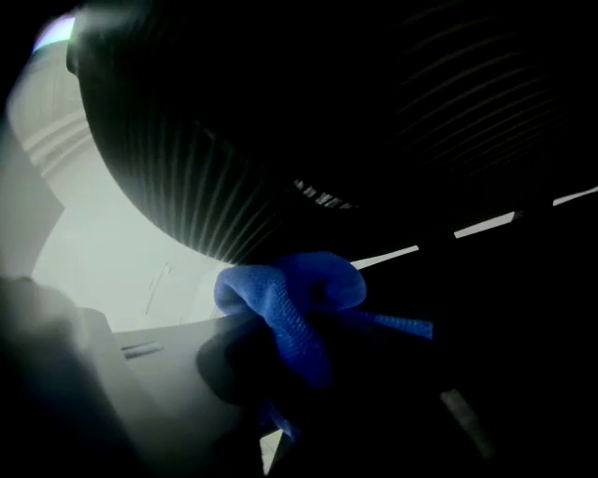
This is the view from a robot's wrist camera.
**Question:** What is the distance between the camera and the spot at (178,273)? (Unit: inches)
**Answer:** 32 inches

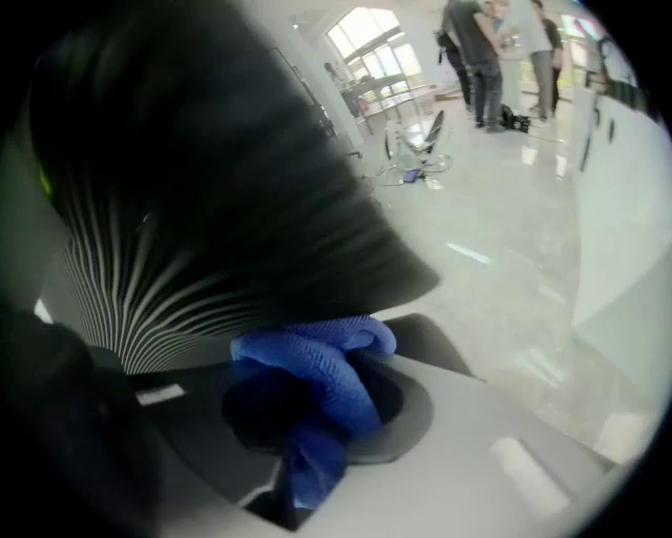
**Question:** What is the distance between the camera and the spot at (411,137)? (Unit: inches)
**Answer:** 34 inches

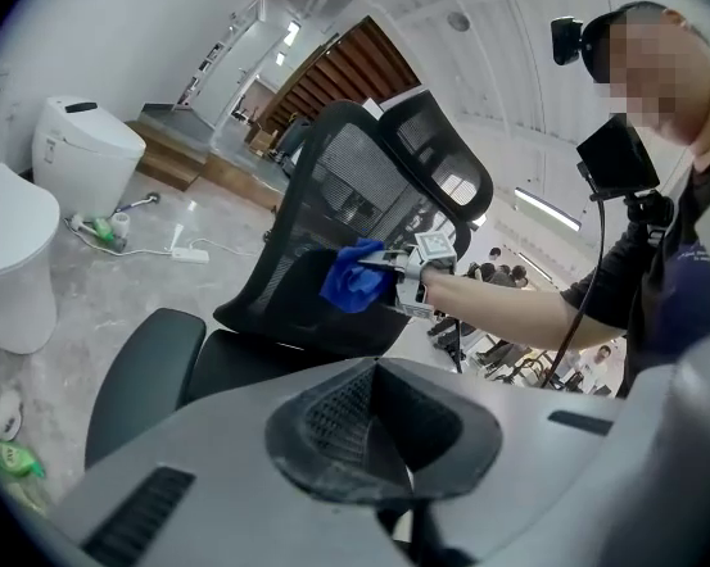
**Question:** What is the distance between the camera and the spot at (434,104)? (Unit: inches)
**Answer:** 12 inches

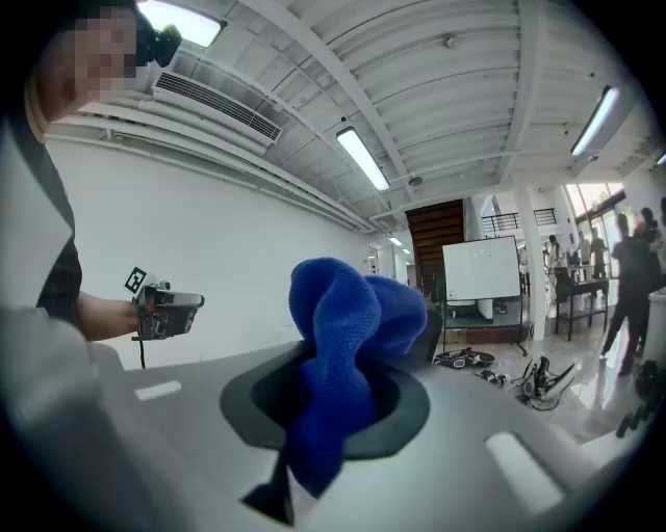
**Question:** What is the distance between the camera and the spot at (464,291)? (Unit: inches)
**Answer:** 77 inches

